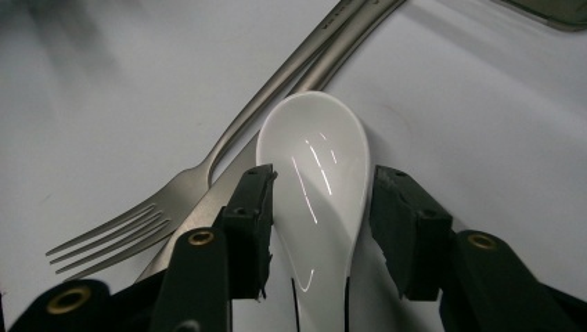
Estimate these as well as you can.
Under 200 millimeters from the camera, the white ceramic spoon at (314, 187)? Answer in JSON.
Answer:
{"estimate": true}
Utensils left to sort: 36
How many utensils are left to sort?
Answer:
36 utensils
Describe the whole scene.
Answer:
A glossy white spoon sits between the two black jaws of a gripper, above a plain pale surface. Behind it, a silver metal fork and another flat metal utensil lie diagonally, with their handles close together. Part of a dark greenish object shows in the top right corner.
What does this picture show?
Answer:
It shows a white spoon between black gripper jaws, with a metal fork and another metal utensil lying on a pale surface behind it.
